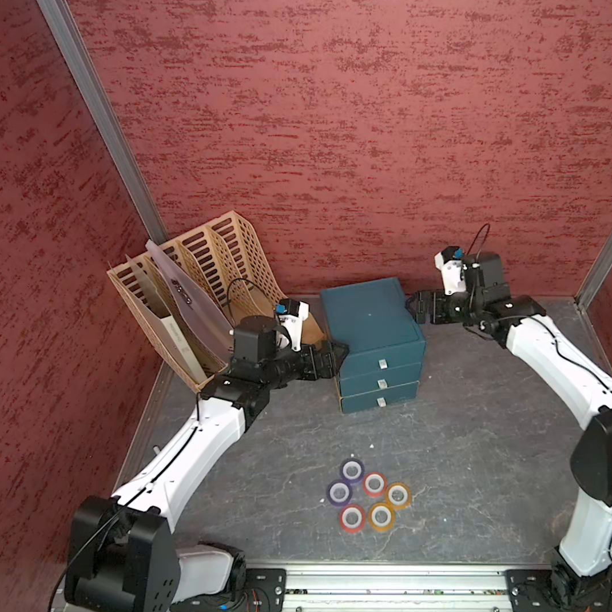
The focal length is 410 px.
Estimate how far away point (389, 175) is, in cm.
97.2
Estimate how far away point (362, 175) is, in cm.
97.0
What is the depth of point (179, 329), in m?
0.803
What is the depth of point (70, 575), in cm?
41.9
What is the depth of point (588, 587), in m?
0.656
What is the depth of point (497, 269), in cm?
67.5
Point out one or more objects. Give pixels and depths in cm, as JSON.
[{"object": "teal three drawer cabinet", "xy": [381, 366], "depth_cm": 85.0}, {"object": "aluminium front rail", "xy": [366, 595], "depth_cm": 76.8}, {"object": "grey translucent folder", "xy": [214, 329], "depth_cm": 114.8}, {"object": "beige plastic file organizer", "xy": [190, 298], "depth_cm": 107.1}, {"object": "white beige paper folder", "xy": [162, 311], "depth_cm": 78.6}]
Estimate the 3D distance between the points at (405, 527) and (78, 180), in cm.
93.5
